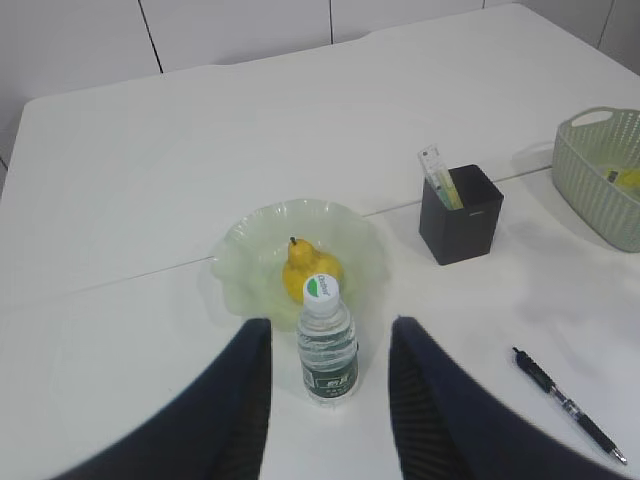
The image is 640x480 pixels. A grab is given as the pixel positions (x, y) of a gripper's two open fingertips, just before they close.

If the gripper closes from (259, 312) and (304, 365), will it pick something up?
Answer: No

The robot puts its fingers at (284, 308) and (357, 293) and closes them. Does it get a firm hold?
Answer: Yes

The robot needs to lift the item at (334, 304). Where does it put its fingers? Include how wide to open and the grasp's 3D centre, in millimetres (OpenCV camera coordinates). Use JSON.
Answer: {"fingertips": [[293, 336], [342, 279]], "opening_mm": 75, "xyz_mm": [-1, 75, 445]}

